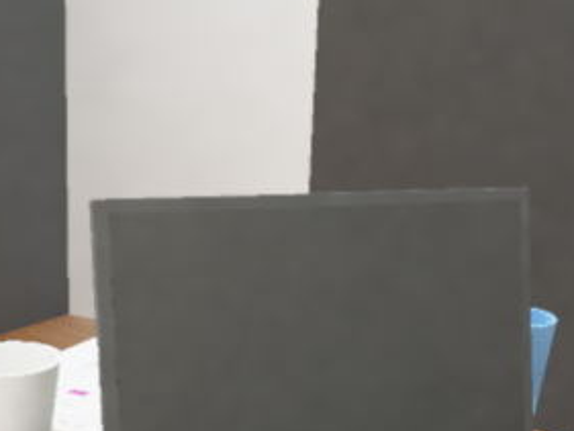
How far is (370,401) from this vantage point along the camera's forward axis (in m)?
0.571

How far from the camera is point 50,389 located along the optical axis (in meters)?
0.561

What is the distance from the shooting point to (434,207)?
1.975ft

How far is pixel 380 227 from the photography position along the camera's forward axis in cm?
57.9

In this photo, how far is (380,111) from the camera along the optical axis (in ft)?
3.582

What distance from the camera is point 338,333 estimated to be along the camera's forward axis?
0.560m

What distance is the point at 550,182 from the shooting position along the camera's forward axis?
95.3cm

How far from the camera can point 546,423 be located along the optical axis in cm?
97.2
